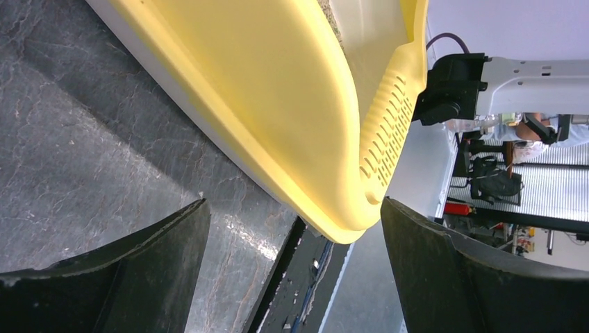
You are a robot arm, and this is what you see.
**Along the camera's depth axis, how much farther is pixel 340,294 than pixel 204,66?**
About 29.5 centimeters.

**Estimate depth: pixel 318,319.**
I'd estimate 39.3 centimeters.

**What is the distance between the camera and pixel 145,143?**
21.0 centimeters from the camera.

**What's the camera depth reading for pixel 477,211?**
Maybe 399.2 centimeters.

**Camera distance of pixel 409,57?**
Somewhere near 34.9 centimeters.

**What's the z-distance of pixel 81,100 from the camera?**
Pixel 81,100 sits about 17.9 centimeters away.

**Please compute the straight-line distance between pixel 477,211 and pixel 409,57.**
Approximately 434.7 centimeters.

